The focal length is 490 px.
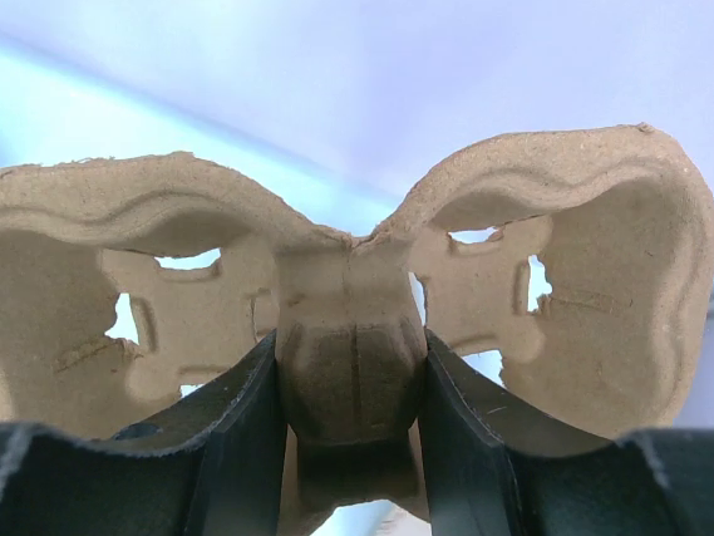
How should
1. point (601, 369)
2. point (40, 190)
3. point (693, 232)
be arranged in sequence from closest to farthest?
point (40, 190) < point (693, 232) < point (601, 369)

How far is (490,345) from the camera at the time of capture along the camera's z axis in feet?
0.557

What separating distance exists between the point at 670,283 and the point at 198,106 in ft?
1.997

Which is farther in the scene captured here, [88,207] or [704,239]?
[704,239]

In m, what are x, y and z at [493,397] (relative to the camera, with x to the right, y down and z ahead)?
(0.025, 0.024, 0.090)

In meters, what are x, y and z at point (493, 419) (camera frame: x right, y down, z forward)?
(0.022, 0.025, 0.079)

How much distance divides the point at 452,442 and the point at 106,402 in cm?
11.8

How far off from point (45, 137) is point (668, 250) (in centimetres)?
68.9

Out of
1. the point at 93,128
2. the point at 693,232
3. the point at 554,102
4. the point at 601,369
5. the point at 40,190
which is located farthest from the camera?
the point at 93,128

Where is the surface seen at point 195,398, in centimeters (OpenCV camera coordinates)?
(-3.0, 2.4, 9.0)

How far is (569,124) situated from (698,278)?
0.376m

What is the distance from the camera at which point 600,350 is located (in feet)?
0.527

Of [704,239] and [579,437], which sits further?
[704,239]

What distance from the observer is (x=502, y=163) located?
11.3 cm

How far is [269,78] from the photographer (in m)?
0.548

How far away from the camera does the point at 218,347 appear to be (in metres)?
0.159

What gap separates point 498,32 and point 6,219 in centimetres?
40.8

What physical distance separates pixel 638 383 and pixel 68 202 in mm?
166

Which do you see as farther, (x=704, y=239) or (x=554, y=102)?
(x=554, y=102)

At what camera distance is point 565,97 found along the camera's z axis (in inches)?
17.60

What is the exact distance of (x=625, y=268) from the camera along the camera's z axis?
0.151 m

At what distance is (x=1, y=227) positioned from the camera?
4.45 inches

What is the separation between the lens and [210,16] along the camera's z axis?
498 mm
